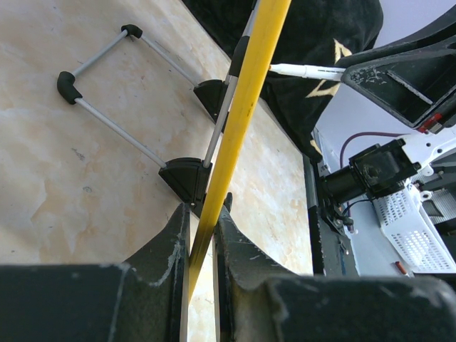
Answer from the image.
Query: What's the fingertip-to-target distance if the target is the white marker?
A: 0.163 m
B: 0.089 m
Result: A
